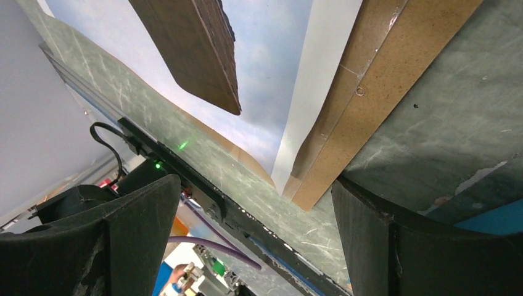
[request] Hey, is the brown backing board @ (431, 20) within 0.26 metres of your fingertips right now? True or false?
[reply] True.
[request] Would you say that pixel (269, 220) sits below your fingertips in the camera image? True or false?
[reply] True.
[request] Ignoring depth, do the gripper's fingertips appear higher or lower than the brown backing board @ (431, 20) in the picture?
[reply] Lower.
